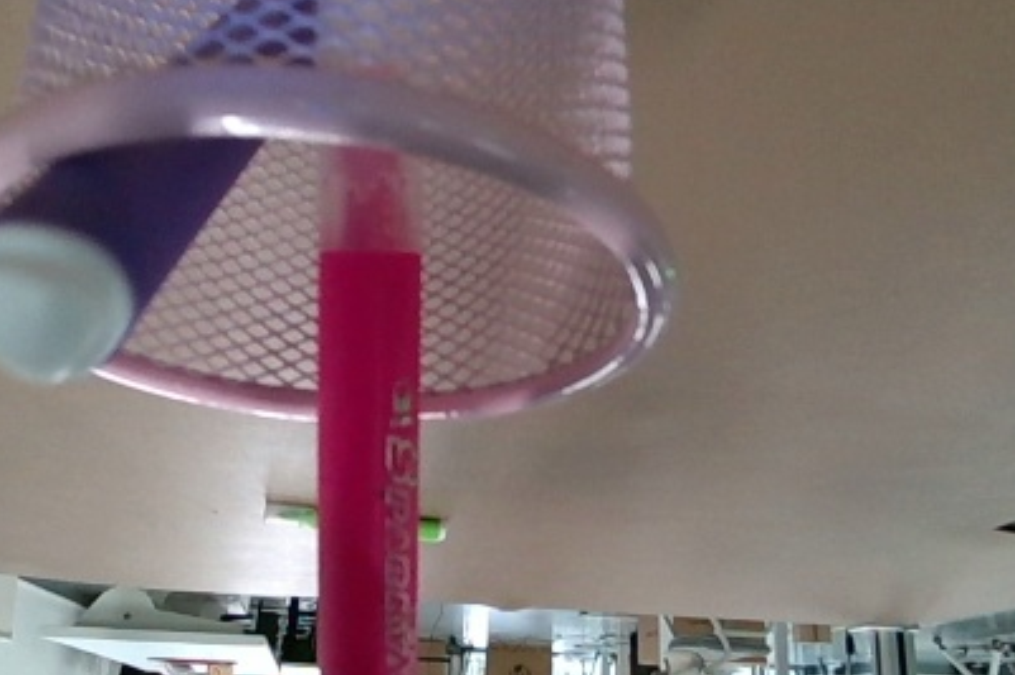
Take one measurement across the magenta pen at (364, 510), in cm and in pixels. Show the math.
True size ≈ 1.4 cm
Edges: (319, 510), (417, 510)
Size in the image = 417 - 319 = 98 px
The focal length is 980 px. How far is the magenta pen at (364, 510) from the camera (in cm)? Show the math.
Distance = focal length * true size / size in the image = 980 * 1.4 / 98 = 14.0 cm
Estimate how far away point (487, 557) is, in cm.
87.2
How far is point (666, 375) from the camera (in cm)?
41.4
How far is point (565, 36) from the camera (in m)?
0.106
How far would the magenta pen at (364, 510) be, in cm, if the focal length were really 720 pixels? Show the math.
Distance = focal length * true size / size in the image = 720 * 1.4 / 98 = 10.3 cm
